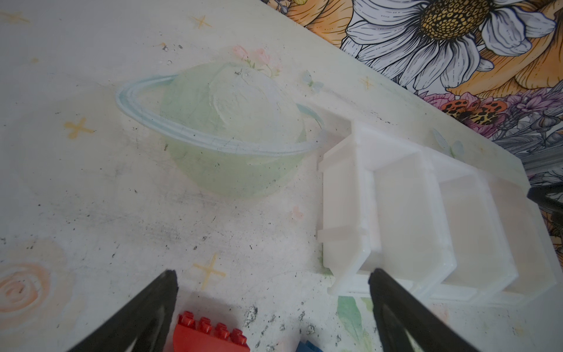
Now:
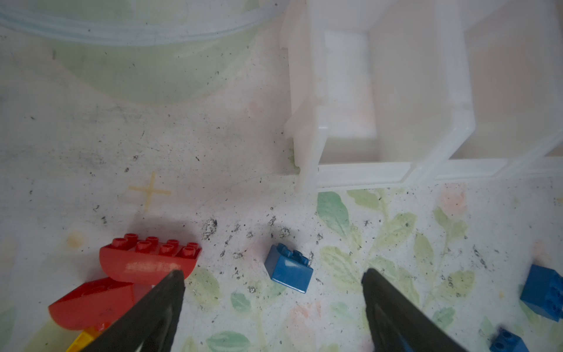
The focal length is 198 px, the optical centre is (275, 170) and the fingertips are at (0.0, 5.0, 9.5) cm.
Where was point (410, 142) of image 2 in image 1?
[411, 264]
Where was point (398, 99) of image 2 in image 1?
[400, 227]
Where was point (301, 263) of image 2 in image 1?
out of view
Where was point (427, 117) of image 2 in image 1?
[424, 249]
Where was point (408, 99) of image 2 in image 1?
[408, 231]
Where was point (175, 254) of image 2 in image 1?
[229, 339]
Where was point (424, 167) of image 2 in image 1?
[423, 287]
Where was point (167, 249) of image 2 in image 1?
[226, 333]
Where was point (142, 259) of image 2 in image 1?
[206, 342]
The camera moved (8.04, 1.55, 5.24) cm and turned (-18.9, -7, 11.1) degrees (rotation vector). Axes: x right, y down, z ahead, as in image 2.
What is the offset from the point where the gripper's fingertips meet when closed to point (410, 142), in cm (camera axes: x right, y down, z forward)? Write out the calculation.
Match in image 1: (411, 264)
Lens distortion: small
Without the rotation = (411, 264) rotated by (18.9, 7, -11.1) degrees = (447, 168)
Disparity in x = 447 − 410 = 37 px
Pixels from centre = 447 − 275 = 172 px
Depth = (focal length × move right − pixels from centre × move ahead) ÷ disparity = (198 × 8.04 − 172 × 5.24) ÷ 37 = (1591.92 − 901.28) ÷ 37 = 690.64 ÷ 37 = 18.7 cm
Right of the camera ≈ 12.9 cm
Down from the camera ≈ -2.5 cm
From the fingertips = (right, down, depth) − fingertips = (12.9, -2.5, 18.7) − (0.0, 5.0, 9.5) = (12.9, -7.5, 9.2) cm
Between the fingers? no
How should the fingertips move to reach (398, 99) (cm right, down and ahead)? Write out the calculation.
Match in image 1: (400, 227)
Lens distortion: small
Without the rotation = (400, 227) rotated by (18.9, 7, -11.1) degrees = (437, 133)
Disparity in x = 437 − 398 = 39 px
Pixels from centre = 437 − 275 = 162 px
Depth = (focal length × move right − pixels from centre × move ahead) ÷ disparity = (198 × 8.04 − 162 × 5.24) ÷ 39 = (1591.92 − 848.88) ÷ 39 = 743.04 ÷ 39 = 19.1 cm
Right of the camera ≈ 12.0 cm
Down from the camera ≈ -6.5 cm
From the fingertips = (right, down, depth) − fingertips = (12.0, -6.5, 19.1) − (0.0, 5.0, 9.5) = (12.0, -11.5, 9.6) cm
Between the fingers? no
